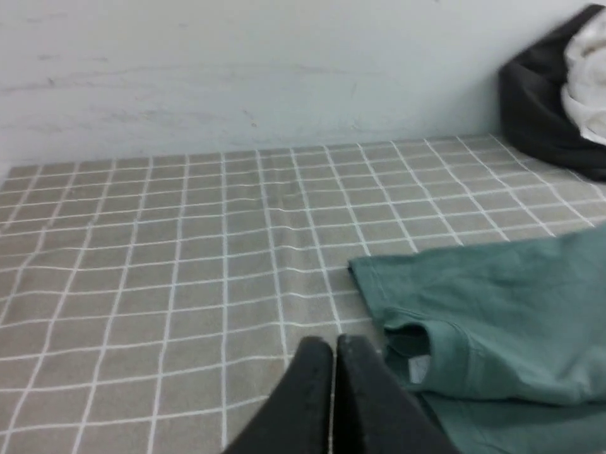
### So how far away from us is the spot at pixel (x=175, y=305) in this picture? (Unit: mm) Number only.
505

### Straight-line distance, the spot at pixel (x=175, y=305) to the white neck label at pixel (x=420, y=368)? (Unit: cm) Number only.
23.3

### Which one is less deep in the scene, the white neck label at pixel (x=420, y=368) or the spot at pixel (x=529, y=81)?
white neck label at pixel (x=420, y=368)

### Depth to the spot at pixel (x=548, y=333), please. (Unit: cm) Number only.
40.1

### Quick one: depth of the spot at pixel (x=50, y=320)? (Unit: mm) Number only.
495

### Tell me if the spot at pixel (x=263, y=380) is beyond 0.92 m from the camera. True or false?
false

